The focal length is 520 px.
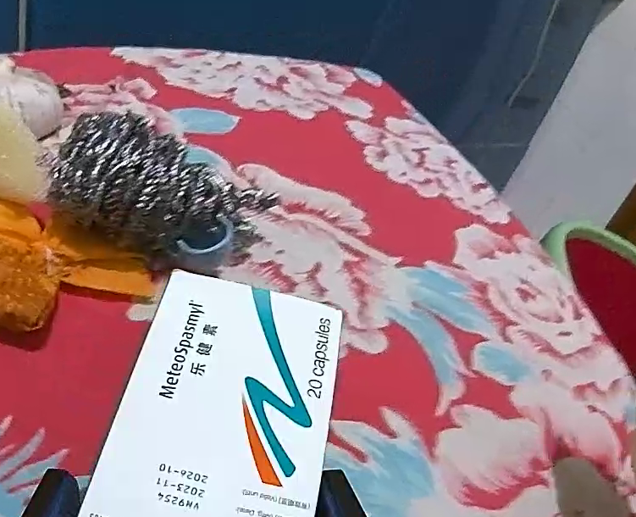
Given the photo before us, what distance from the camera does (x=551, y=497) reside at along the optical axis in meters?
0.172

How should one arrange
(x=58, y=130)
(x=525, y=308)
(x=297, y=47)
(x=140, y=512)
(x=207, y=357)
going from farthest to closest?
(x=297, y=47) → (x=525, y=308) → (x=58, y=130) → (x=207, y=357) → (x=140, y=512)

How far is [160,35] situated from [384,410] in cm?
48.0

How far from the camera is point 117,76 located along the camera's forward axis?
0.289 meters

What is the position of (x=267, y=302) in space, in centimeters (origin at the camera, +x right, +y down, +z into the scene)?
(-1.4, 1.2, 14.0)

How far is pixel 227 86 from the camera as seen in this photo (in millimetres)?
321

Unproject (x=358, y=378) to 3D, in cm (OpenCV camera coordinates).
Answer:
(1.5, 4.1, 17.9)

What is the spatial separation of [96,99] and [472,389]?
236 millimetres

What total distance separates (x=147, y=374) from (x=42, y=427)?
4.2cm

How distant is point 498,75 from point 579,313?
33.02 inches

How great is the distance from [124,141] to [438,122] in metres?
0.885

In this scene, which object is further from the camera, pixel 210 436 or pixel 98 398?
pixel 98 398

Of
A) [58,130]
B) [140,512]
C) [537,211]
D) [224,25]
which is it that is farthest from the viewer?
[537,211]

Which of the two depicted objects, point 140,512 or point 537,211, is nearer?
point 140,512

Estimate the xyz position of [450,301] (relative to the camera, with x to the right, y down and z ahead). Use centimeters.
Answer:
(6.0, 1.8, 23.1)

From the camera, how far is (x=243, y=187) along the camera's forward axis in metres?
0.240

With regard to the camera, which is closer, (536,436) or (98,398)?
(98,398)

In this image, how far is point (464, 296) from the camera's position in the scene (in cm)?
23.8

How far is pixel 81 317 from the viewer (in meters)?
0.157

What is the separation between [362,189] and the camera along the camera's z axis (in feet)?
0.900

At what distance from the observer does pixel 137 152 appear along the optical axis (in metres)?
0.153

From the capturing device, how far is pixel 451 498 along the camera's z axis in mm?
156

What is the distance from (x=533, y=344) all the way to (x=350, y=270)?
0.096 m
